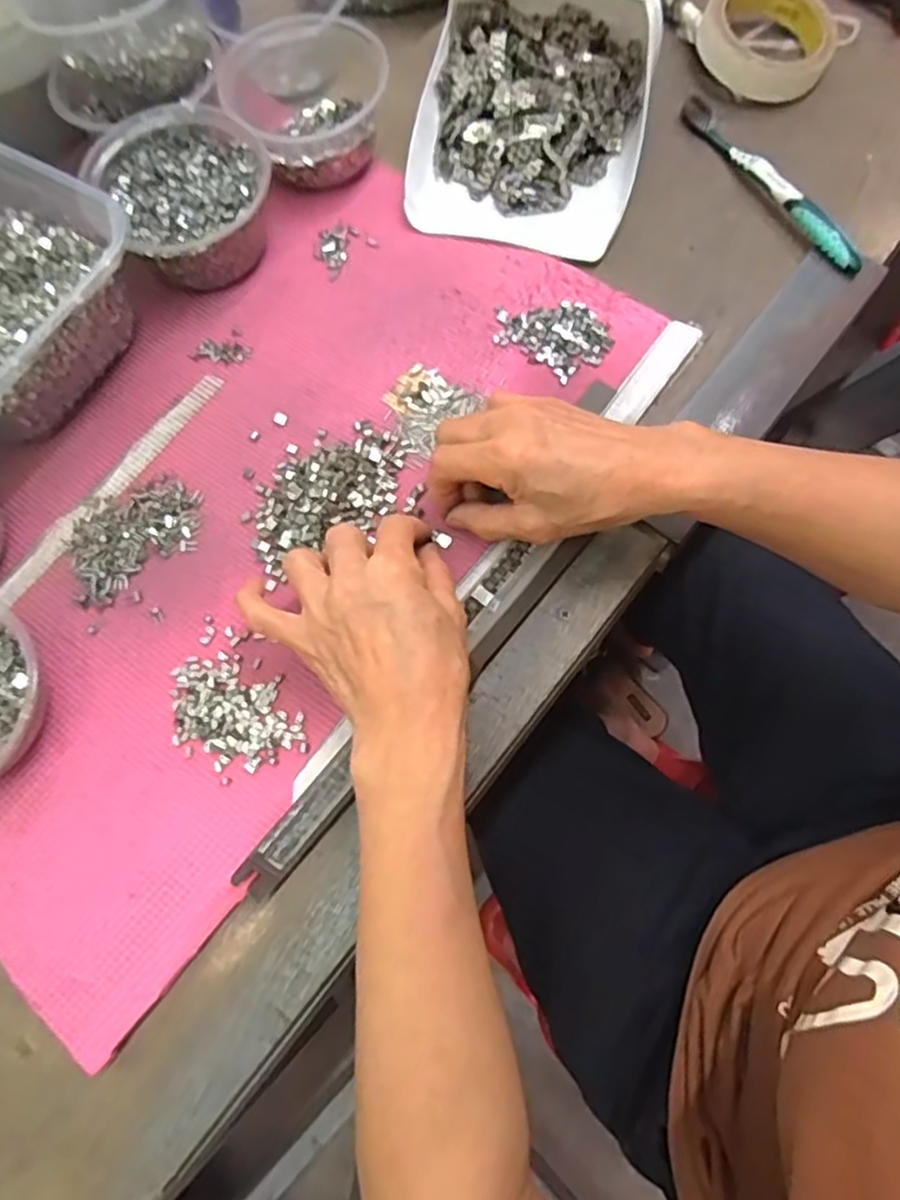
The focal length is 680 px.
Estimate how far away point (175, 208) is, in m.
0.430
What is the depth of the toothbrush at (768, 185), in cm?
47.0
